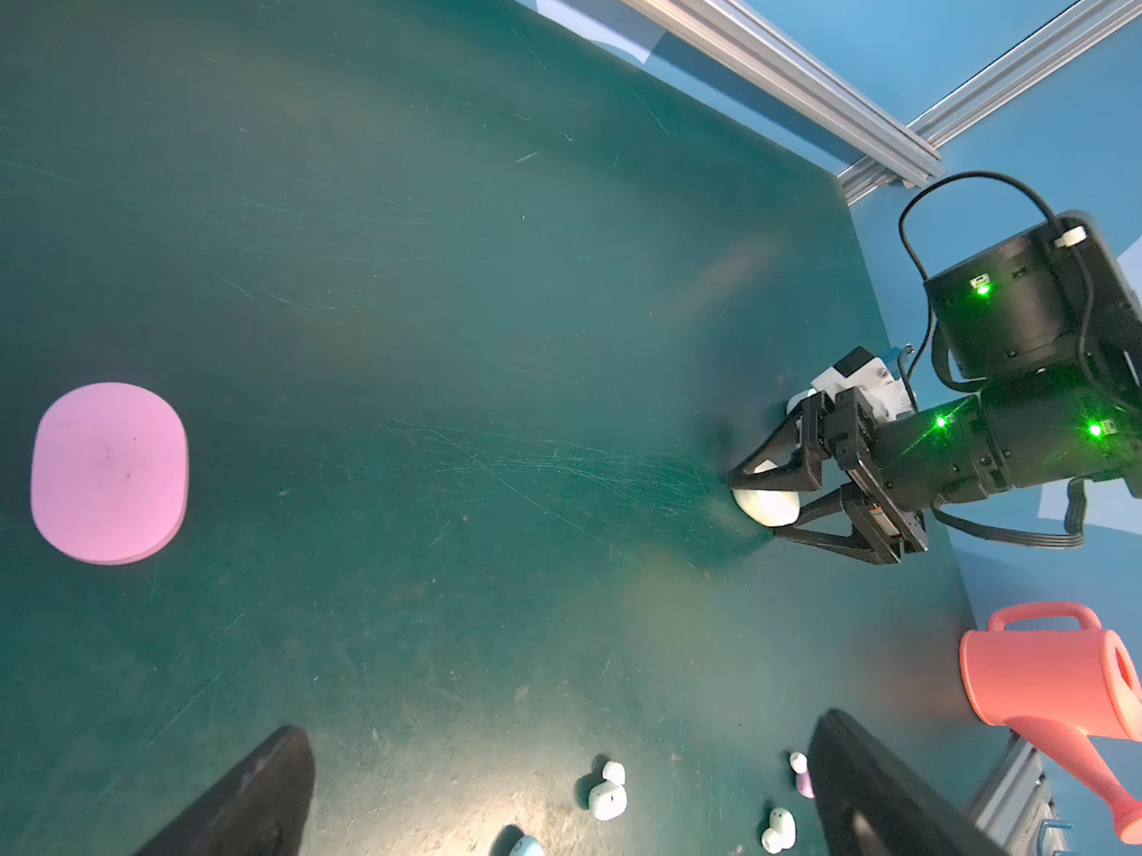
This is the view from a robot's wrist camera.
What's the physical length of the pink case @ 109,474?
Answer: 5.9 cm
Could you estimate how far the pink case @ 109,474 is from the camera?
Answer: 16.7 cm
